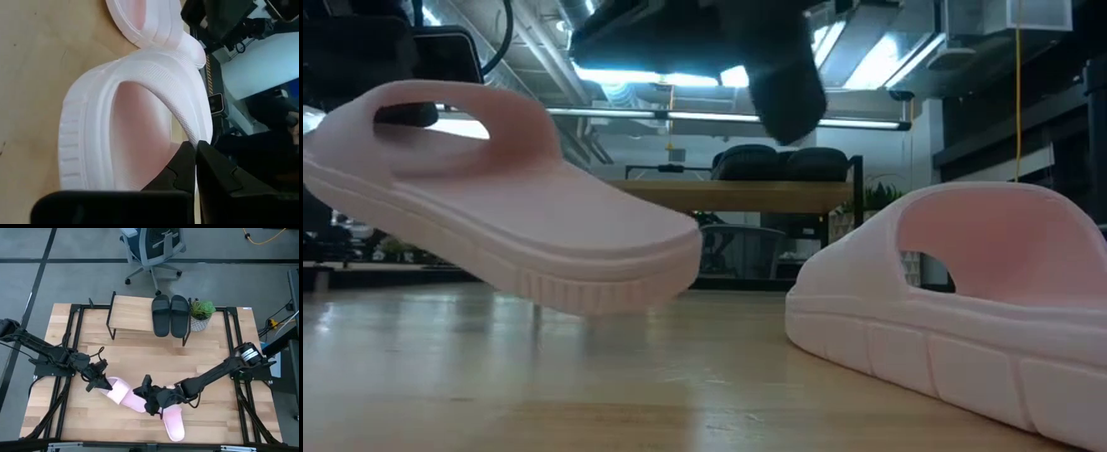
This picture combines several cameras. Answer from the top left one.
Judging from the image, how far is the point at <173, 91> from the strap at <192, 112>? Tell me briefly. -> Looks like 0.017 m.
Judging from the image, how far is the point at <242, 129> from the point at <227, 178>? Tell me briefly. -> Looks like 0.811 m.
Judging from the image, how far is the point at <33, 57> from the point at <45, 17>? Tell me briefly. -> Looks like 0.053 m.
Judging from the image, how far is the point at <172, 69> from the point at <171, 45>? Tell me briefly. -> Looks like 0.225 m.
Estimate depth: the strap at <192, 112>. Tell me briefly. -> The strap at <192, 112> sits about 0.115 m away.
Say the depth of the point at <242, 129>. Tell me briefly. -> Looks like 0.788 m.
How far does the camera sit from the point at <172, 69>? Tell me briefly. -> That's 0.125 m.
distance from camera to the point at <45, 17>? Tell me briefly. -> Around 0.218 m.
